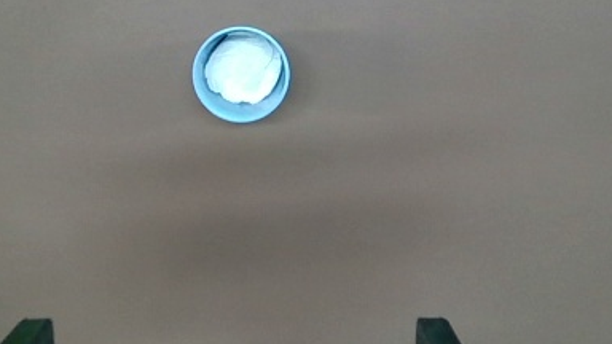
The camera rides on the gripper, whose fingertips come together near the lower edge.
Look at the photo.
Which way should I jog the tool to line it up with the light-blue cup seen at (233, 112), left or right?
left
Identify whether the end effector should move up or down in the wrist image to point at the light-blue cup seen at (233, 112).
up
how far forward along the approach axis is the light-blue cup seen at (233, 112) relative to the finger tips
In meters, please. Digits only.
0.395
